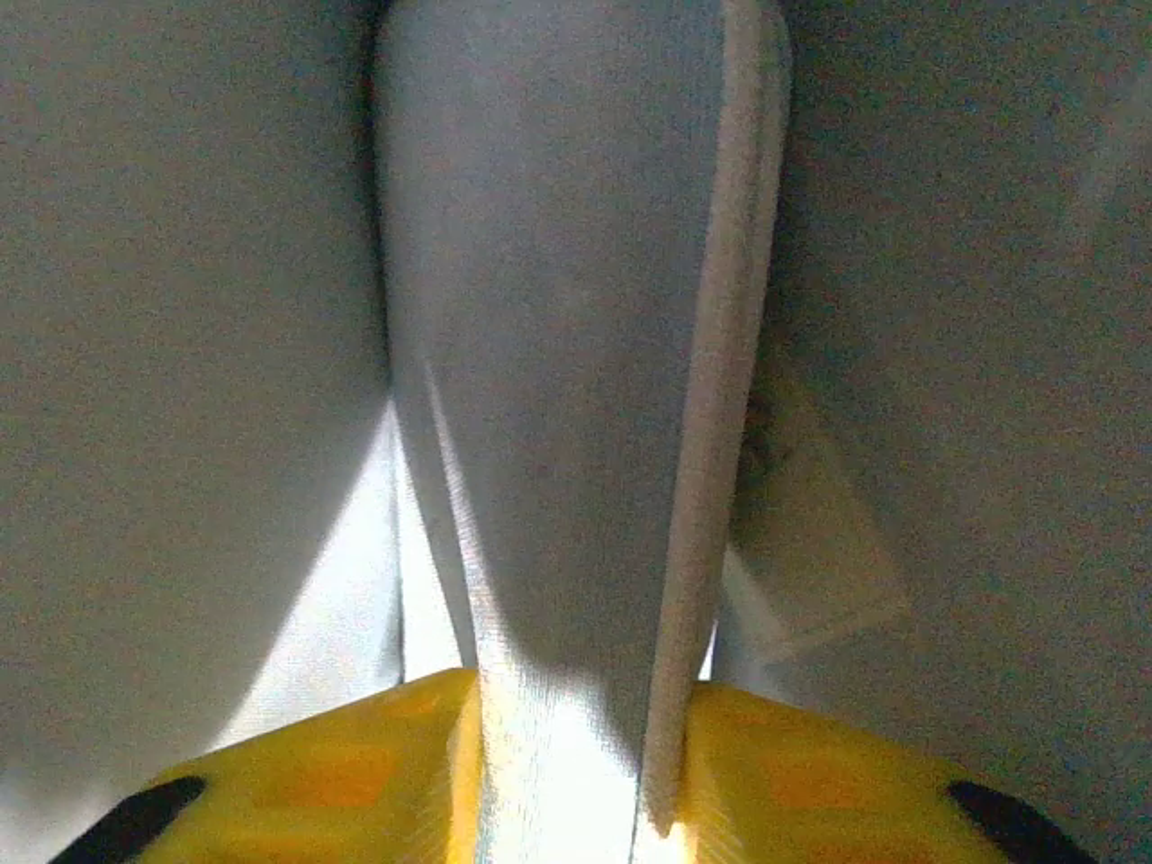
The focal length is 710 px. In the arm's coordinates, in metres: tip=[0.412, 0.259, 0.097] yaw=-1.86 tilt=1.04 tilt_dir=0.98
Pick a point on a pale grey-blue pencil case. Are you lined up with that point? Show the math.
Pale grey-blue pencil case: pixel (558, 360)
Where the gripper would land, going straight down: (580, 711)
Offset right in the image ≈ 0.001 m
Offset up in the image ≈ 0.046 m
Image right, in the arm's axes = (cos(yaw), sin(yaw)) = (cos(-1.86), sin(-1.86)) = (-0.285, -0.958)
Image up, in the arm's axes = (-sin(yaw), cos(yaw)) = (0.958, -0.285)
Move = offset right · image right + offset up · image up = 0.001 · (-0.285, -0.958) + 0.046 · (0.958, -0.285) = (0.044, -0.014) m
New position = tip + move = (0.412, 0.259) + (0.044, -0.014) = (0.456, 0.245) m
Length of the move = √(0.044² + (-0.014)²) = 0.046 m
Lined up (within 0.02 m)? 0.046 ≥ 0.02, so no
